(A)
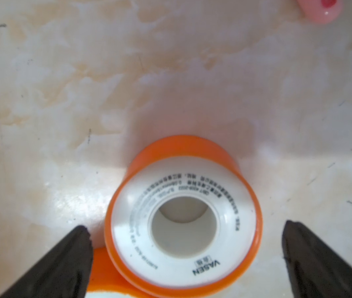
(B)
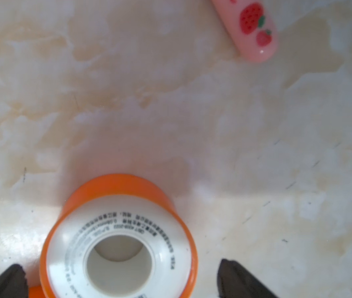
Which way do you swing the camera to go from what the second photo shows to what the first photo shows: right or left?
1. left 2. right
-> 1.
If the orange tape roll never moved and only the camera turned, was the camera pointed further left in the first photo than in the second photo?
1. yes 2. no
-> 1.
